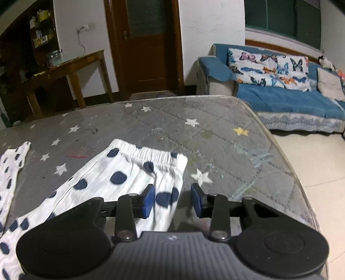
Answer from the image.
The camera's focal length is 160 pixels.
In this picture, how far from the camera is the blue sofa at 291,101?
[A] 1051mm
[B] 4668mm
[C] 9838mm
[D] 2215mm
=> A
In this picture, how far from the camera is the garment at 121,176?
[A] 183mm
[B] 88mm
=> A
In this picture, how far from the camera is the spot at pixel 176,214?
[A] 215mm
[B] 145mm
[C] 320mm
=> B
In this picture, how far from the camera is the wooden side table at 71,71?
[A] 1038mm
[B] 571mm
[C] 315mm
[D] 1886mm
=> A
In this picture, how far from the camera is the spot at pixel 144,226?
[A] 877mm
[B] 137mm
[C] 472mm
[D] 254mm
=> B
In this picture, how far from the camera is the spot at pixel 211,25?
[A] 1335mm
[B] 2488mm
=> A
